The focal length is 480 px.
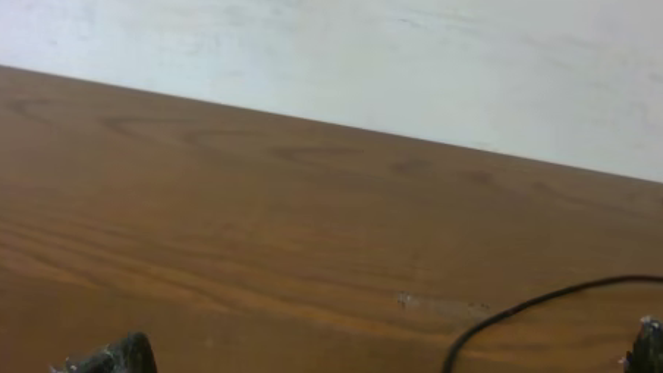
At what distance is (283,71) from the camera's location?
1.992 ft

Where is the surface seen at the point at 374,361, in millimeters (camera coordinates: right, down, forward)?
(28, 113, 303)

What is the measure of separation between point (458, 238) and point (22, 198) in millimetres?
374

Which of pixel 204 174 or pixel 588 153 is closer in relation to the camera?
pixel 204 174

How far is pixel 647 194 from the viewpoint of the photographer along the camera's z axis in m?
0.548

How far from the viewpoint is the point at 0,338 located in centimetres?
29.9

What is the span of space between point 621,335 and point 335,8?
0.444 metres

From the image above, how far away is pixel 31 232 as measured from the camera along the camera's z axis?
1.260 feet

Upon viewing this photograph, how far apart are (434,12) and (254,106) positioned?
0.840ft

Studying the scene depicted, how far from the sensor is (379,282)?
1.207 ft

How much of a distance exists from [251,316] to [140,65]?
1.437 ft

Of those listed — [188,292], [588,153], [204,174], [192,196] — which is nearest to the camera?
[188,292]

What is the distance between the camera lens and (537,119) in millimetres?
575

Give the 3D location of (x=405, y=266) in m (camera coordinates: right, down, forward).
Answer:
(0.062, 0.066, 0.389)

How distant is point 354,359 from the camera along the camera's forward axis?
30.3cm

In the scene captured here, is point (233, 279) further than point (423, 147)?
No

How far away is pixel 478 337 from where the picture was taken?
326mm

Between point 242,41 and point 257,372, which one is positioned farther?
point 242,41

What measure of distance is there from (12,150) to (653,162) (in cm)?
72.3

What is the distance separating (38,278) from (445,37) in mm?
458

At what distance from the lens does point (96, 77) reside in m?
0.660

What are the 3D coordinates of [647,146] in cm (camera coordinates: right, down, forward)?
(40.1, -5.2, 56.4)

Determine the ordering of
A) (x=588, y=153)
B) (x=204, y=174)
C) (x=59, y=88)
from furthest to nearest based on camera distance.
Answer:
(x=59, y=88) > (x=588, y=153) > (x=204, y=174)
